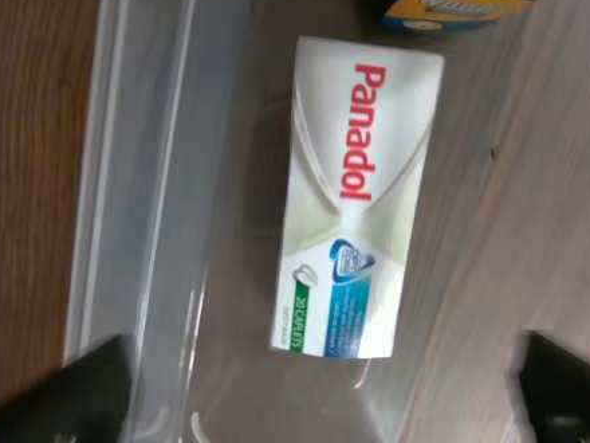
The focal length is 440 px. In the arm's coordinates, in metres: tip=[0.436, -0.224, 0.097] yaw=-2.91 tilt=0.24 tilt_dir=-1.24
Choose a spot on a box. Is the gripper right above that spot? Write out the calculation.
Box: pixel (356, 202)
Going straight down, the gripper lands at: (333, 249)
Error right in the image ~ 0.008 m
Error up in the image ~ 0.019 m
Image right, in the arm's axes = (cos(yaw), sin(yaw)) = (cos(-2.91), sin(-2.91)) = (-0.973, -0.230)
Image up, in the arm's axes = (-sin(yaw), cos(yaw)) = (0.230, -0.973)
Move = error right * image right + error up * image up = 0.008 * (-0.973, -0.230) + 0.019 * (0.230, -0.973) = (-0.003, -0.020) m
Goal = tip + move = (0.436, -0.224) + (-0.003, -0.020) = (0.433, -0.244) m
Length of the move = sqrt((-0.003)**2 + (-0.020)**2) = 0.02022 m
Lined up (within 0.02 m)? 0.02022 >= 0.02, so no
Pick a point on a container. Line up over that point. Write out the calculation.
Container: pixel (142, 161)
Going straight down, the gripper lands at: (333, 249)
Error right in the image ~ -0.083 m
Error up in the image ~ 0.030 m
Image right, in the arm's axes = (cos(yaw), sin(yaw)) = (cos(-2.91), sin(-2.91)) = (-0.973, -0.230)
Image up, in the arm's axes = (-sin(yaw), cos(yaw)) = (0.230, -0.973)
Move = error right * image right + error up * image up = -0.083 * (-0.973, -0.230) + 0.030 * (0.230, -0.973) = (0.088, -0.010) m
Goal = tip + move = (0.436, -0.224) + (0.088, -0.010) = (0.524, -0.234) m
Length of the move = sqrt(0.088**2 + (-0.010)**2) = 0.089 m
Lined up before moving (within 0.02 m)? 0.089 >= 0.02, so no
